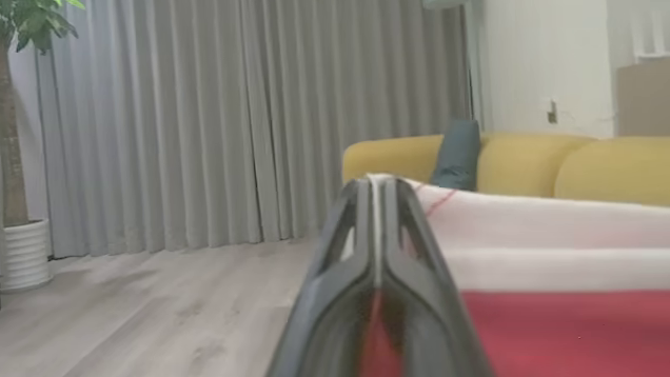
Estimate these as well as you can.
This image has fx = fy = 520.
What's the distance between the wood floor seen at x=97, y=359 and the spot at x=412, y=131?
Answer: It comes to 8.0 ft.
What's the distance between the spot at x=486, y=107 and the spot at x=333, y=93?
Answer: It comes to 3.5 ft.
What's the distance between the spot at x=199, y=243 and the spot at x=39, y=321?
Answer: It comes to 4.6 ft.
